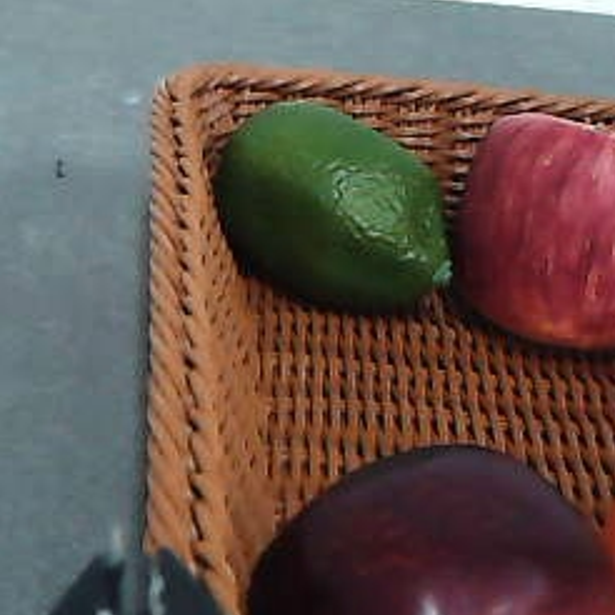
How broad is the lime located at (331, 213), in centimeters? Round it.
Something like 6 cm.

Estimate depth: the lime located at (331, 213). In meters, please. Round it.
The lime located at (331, 213) sits about 0.34 m away.

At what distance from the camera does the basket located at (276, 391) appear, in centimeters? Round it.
It's roughly 33 cm from the lens.

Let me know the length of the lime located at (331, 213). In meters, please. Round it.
My estimate is 0.08 m.

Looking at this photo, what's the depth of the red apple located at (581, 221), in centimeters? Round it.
Estimated at 33 cm.

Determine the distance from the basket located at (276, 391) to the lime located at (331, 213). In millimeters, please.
Roughly 57 mm in a straight line.

